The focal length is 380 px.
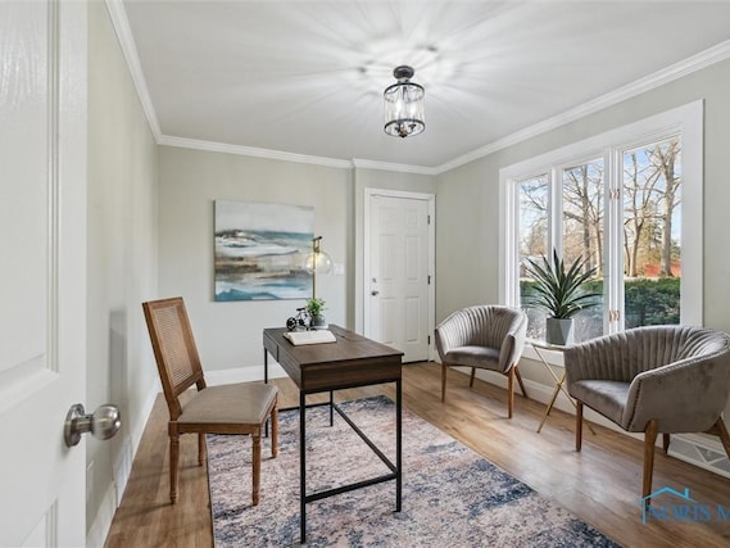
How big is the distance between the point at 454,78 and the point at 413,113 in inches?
18.7

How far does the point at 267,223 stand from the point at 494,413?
9.29ft

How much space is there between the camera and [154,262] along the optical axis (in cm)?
347

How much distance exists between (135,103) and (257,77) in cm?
82

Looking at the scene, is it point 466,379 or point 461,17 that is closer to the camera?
point 461,17

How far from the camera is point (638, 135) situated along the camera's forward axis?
2.68 m

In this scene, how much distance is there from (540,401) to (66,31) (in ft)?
12.3

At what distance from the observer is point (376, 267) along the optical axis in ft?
15.0

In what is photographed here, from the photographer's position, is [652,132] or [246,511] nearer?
[246,511]

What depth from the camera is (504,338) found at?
321 centimetres

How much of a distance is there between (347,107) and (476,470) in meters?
2.70

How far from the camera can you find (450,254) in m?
4.58

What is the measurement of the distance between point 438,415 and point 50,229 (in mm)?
2995

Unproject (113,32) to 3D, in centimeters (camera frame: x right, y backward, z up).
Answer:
(-125, -190, 120)

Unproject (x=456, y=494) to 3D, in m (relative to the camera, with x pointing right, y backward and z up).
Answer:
(0.48, -2.01, -1.17)

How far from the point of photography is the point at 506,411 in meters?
3.15

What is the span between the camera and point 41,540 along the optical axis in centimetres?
53

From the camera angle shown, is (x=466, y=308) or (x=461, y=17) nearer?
(x=461, y=17)

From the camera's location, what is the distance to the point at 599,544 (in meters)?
1.64

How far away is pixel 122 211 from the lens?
2117 mm

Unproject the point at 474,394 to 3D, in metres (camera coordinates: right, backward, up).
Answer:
(1.03, -3.57, -1.14)

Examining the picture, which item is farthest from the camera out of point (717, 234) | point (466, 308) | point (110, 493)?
point (466, 308)

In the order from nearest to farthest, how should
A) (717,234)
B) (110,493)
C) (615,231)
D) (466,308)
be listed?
(110,493), (717,234), (615,231), (466,308)
